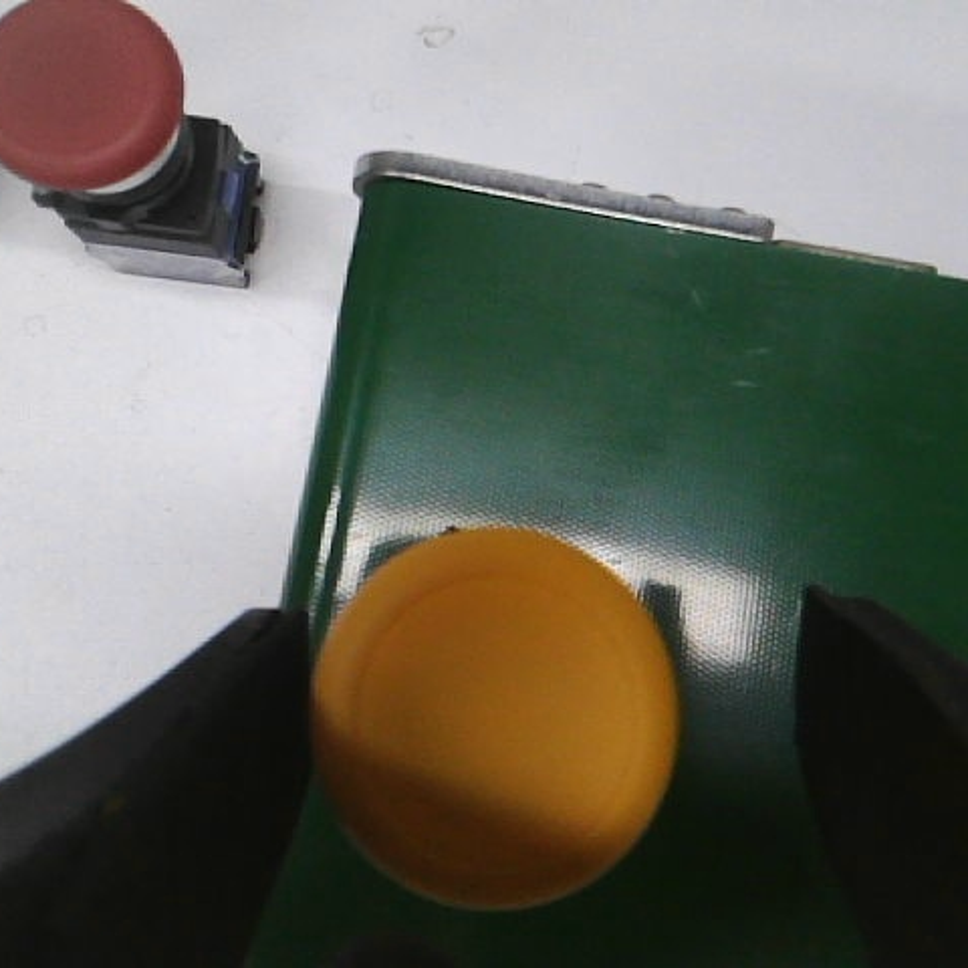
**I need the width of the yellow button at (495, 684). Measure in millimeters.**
42 millimeters wide.

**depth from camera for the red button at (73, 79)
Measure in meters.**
The camera is 0.180 meters from the red button at (73, 79).

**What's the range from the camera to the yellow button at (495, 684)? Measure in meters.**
Close to 0.115 meters.

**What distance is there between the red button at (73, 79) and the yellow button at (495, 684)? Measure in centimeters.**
Straight line: 13.9 centimeters.

